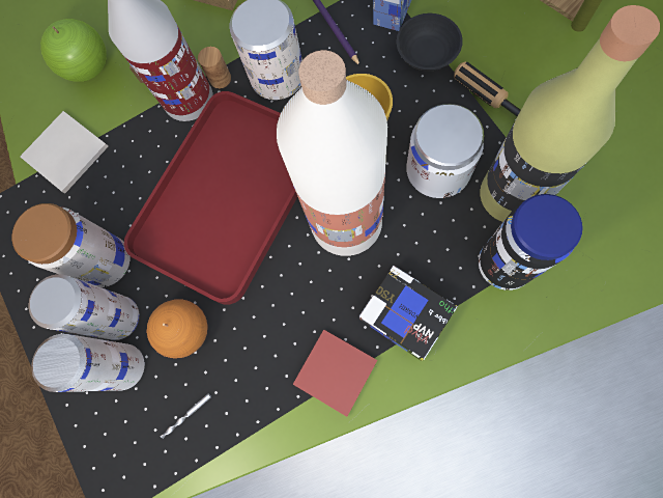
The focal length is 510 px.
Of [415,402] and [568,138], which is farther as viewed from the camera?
[415,402]

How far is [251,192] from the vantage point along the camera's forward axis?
0.64m

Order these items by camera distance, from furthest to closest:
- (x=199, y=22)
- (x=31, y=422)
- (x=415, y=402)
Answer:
(x=31, y=422), (x=199, y=22), (x=415, y=402)

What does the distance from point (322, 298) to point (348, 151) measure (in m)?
0.27

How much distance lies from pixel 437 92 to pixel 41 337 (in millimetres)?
580

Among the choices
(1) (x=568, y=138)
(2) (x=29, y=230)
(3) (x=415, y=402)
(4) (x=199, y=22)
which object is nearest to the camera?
(1) (x=568, y=138)

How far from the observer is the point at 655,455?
4.484ft

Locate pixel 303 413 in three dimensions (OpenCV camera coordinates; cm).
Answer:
(-3.2, 18.4, 57.2)

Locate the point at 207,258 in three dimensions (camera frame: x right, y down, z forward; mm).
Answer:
(-152, 12, 624)

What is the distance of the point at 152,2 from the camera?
0.53 meters

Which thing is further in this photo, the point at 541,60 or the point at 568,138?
the point at 541,60

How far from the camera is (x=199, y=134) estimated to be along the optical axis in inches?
26.32

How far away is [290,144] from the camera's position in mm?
383

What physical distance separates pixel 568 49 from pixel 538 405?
1.06m

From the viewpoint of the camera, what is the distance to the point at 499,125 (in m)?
0.64

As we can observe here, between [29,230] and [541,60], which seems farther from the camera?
[541,60]

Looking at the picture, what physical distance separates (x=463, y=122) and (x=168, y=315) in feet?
1.24

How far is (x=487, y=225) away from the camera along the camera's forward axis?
0.61 meters

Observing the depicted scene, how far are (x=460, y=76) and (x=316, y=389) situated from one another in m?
0.42

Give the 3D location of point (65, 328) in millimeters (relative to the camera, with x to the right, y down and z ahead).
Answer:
(-257, 77, 493)

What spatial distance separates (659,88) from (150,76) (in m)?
0.62

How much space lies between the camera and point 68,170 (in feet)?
2.18

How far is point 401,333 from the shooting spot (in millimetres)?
556
